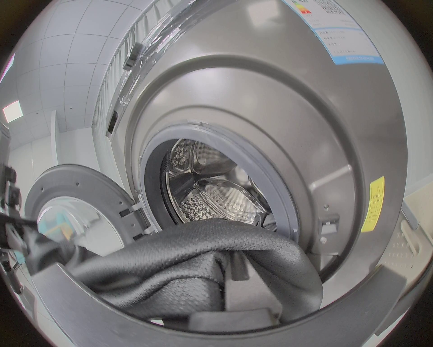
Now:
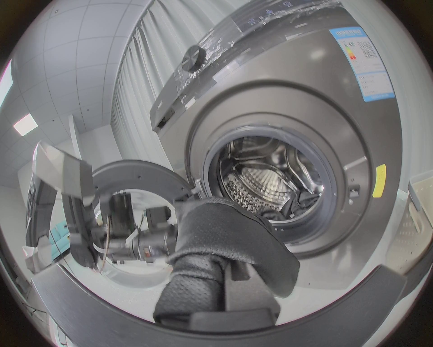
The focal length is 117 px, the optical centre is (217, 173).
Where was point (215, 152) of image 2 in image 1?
[146, 160]
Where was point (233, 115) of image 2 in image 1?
[159, 114]
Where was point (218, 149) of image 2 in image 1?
[149, 157]
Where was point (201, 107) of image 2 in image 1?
[133, 107]
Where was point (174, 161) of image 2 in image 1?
[121, 171]
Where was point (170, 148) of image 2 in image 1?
[117, 156]
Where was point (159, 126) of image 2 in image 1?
[109, 131]
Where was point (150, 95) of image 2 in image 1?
hidden
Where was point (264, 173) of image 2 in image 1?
[229, 191]
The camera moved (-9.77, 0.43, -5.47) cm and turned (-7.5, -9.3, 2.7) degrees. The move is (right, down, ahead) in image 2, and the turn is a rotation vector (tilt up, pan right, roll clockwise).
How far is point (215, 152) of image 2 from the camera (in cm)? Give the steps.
Same point in image 1: (146, 160)
Lens distortion: too large to triangulate
Depth by eye ≈ 27.2 cm
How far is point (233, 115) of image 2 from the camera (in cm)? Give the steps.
Same point in image 1: (159, 114)
Lens distortion: too large to triangulate
Depth by eye ≈ 21.0 cm
